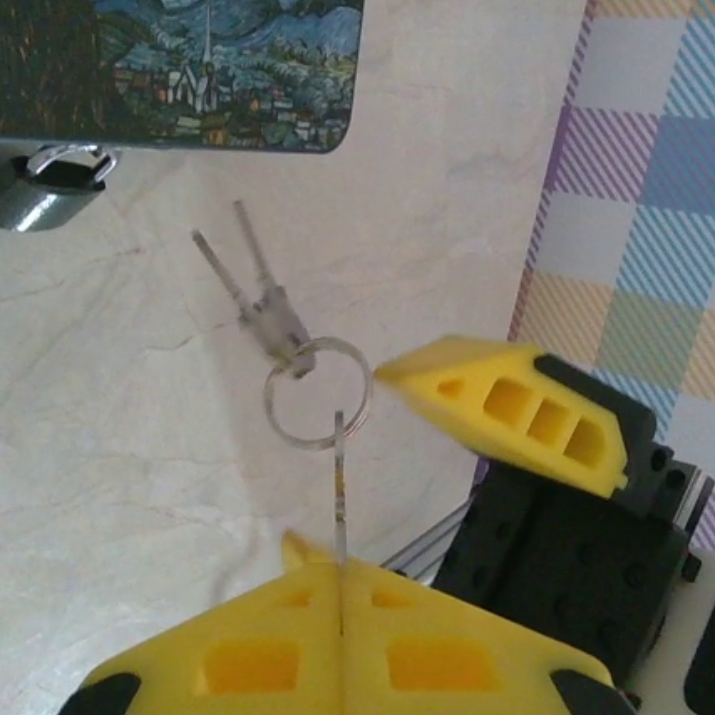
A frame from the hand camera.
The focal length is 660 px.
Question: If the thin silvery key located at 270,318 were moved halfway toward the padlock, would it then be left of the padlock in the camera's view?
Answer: no

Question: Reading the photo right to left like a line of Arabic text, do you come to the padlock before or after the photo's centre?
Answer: after

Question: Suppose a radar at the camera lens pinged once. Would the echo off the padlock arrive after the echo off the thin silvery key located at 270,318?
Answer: no

